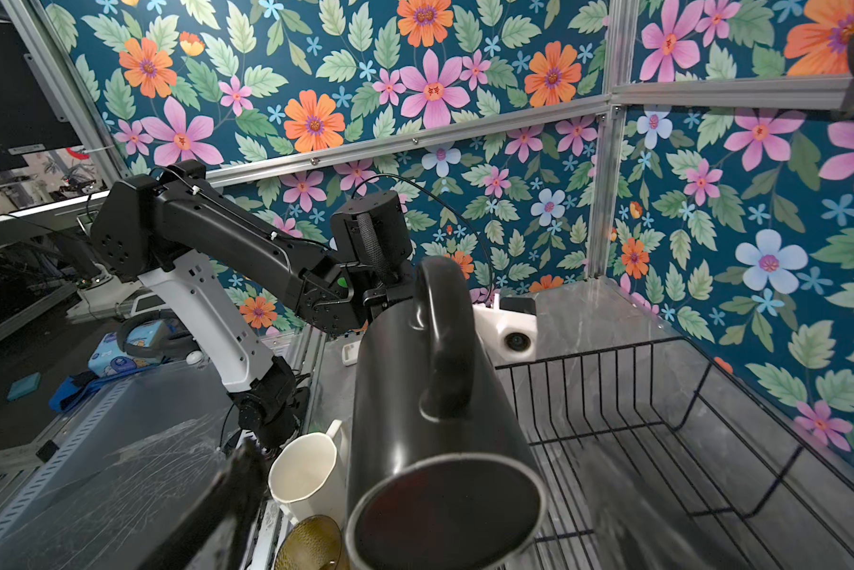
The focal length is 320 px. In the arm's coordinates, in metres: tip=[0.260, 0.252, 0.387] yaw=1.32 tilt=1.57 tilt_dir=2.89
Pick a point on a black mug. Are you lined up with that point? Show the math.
Black mug: at (447, 493)
Spot straight below the gripper: (425, 505)
Gap right in the image ~ 0.007 m
Gap up in the image ~ 0.006 m
Image right, in the arm's axes = (cos(yaw), sin(yaw)) = (cos(1.32), sin(1.32)) = (0.248, 0.969)
Image up, in the arm's axes = (-sin(yaw), cos(yaw)) = (-0.969, 0.248)
Move = gap right * image right + gap up * image up = 0.007 * (0.248, 0.969) + 0.006 * (-0.969, 0.248) = (-0.004, 0.008) m
New position = tip + move = (0.260, 0.252) + (-0.004, 0.008) = (0.256, 0.260) m
Distance to move = sqrt((-0.004)**2 + 0.008**2) = 0.009 m
Lined up (within 0.02 m)? 0.009 < 0.02, so yes
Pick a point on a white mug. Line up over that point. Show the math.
White mug: at (308, 476)
Spot straight below the gripper: (425, 505)
Gap right in the image ~ -0.185 m
Gap up in the image ~ 0.209 m
Image right, in the arm's axes = (cos(yaw), sin(yaw)) = (cos(1.32), sin(1.32)) = (0.248, 0.969)
Image up, in the arm's axes = (-sin(yaw), cos(yaw)) = (-0.969, 0.248)
Move = gap right * image right + gap up * image up = -0.185 * (0.248, 0.969) + 0.209 * (-0.969, 0.248) = (-0.248, -0.127) m
New position = tip + move = (0.260, 0.252) + (-0.248, -0.127) = (0.012, 0.125) m
Distance to move = sqrt((-0.248)**2 + (-0.127)**2) = 0.279 m
Lined up to begin with (within 0.02 m)? 0.279 >= 0.02, so no
